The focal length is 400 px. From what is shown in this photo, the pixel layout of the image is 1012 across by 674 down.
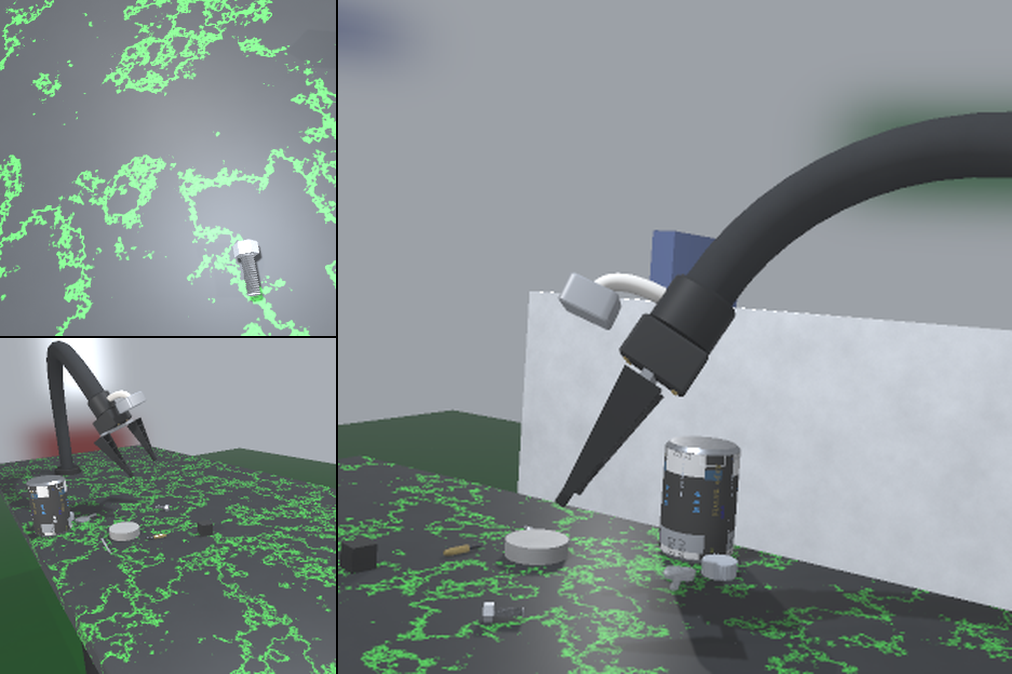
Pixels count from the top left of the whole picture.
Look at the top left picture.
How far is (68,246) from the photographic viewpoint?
10.42 inches

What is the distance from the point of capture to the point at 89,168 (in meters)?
0.29

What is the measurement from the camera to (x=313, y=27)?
282 mm

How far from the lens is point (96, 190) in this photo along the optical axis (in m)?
0.28

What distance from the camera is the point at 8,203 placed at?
0.29 meters

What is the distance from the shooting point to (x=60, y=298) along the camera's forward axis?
25.1 cm

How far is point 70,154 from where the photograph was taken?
0.970 feet

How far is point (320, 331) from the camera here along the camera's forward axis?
19.9 cm

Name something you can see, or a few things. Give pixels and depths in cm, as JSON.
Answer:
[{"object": "bolt", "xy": [249, 263], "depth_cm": 21.6}]
